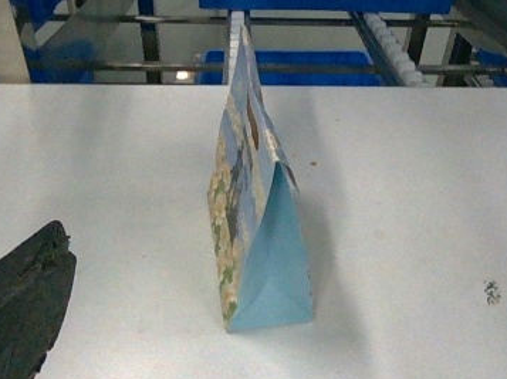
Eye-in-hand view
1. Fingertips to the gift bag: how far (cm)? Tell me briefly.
roughly 21.6 cm
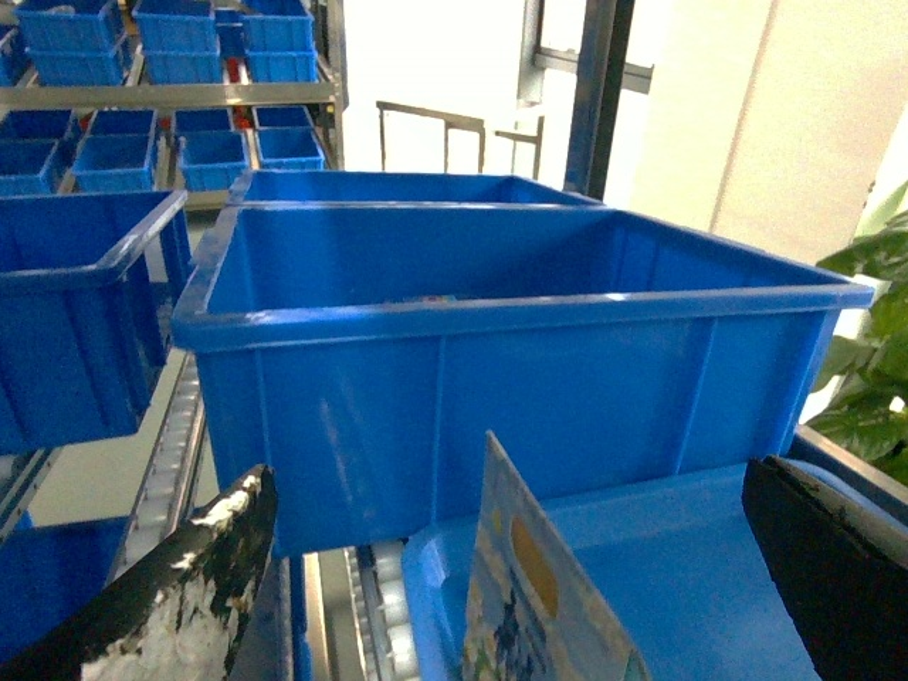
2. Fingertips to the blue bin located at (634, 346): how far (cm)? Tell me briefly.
roughly 29.6 cm
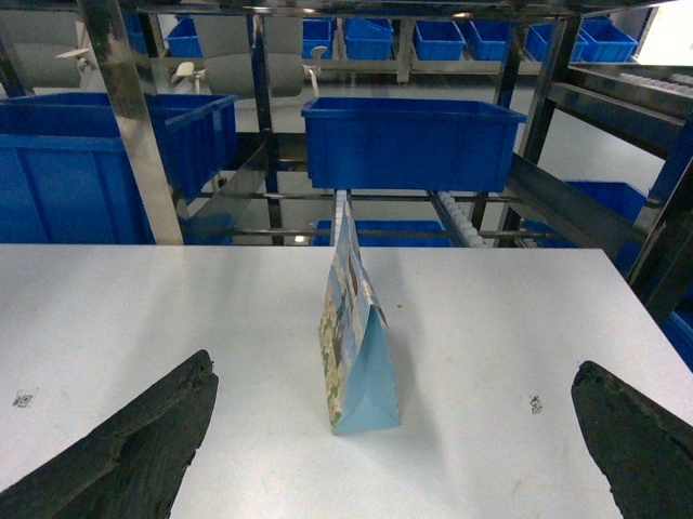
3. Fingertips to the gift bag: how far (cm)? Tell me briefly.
roughly 21.4 cm
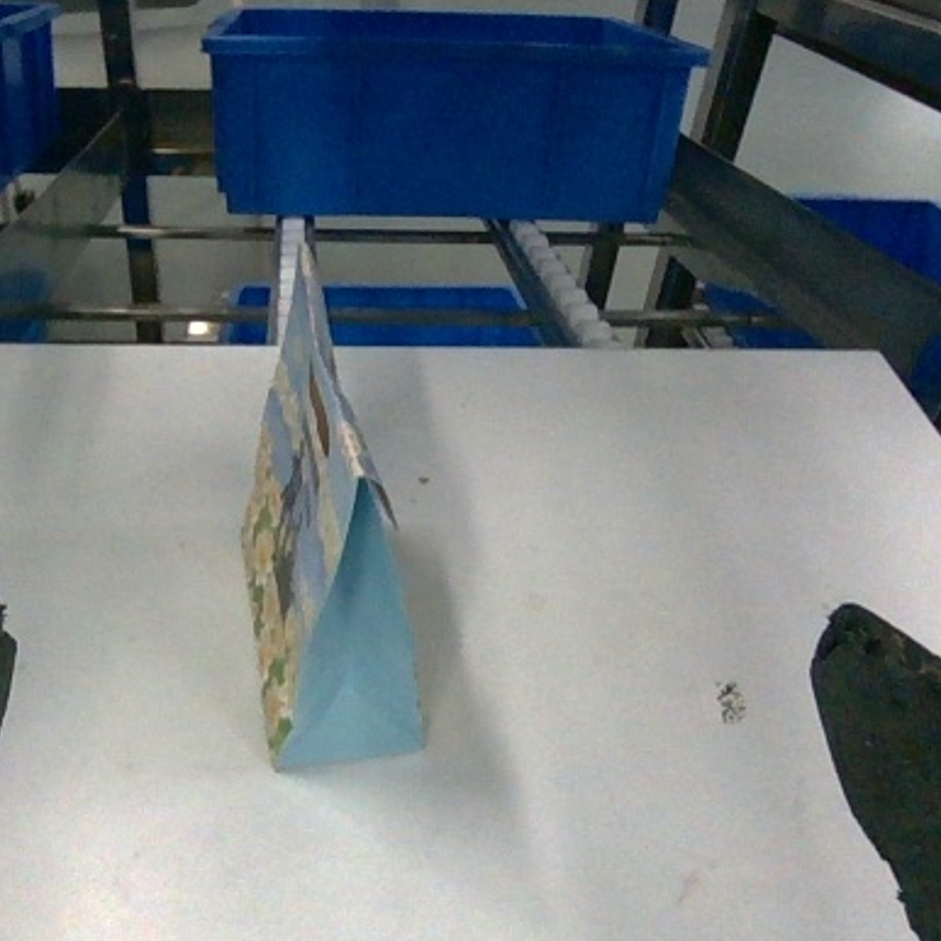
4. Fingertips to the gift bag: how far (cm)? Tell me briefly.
roughly 21.9 cm
